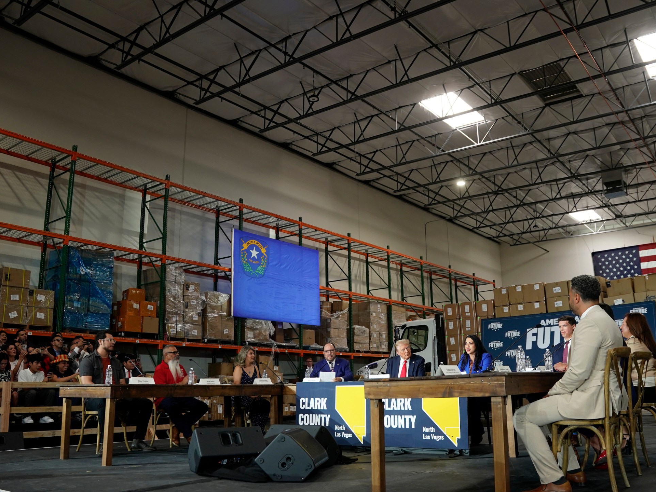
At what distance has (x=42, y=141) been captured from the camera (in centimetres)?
1048

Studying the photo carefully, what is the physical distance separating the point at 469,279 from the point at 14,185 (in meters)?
16.4

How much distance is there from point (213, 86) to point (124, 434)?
26.8ft

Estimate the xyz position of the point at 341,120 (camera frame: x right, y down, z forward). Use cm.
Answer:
(34, -311, 1433)

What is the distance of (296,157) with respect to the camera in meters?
15.9

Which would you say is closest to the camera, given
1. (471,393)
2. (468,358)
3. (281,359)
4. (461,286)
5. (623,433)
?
(471,393)

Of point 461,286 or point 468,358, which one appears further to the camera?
point 461,286

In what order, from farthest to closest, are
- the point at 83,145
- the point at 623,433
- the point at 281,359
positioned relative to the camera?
the point at 281,359
the point at 83,145
the point at 623,433

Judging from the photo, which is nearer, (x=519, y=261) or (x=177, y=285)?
(x=177, y=285)

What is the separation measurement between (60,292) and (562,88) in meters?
11.1

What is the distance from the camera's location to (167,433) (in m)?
9.62

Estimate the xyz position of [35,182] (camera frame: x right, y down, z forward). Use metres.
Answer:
(-5.26, -1.13, 10.58)

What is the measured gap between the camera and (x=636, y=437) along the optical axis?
7.18 m

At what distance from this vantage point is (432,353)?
11.3m

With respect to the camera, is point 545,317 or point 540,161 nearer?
point 545,317

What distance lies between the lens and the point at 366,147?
52.0 ft

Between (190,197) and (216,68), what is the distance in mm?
2768

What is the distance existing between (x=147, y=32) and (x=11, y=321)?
18.6ft

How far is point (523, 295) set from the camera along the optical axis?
13.9 metres

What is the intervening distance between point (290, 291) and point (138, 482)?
8.65 m

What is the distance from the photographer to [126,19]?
34.3ft

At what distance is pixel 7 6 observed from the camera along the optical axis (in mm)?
9899

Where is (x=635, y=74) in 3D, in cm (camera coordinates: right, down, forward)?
(671, -374, 1236)
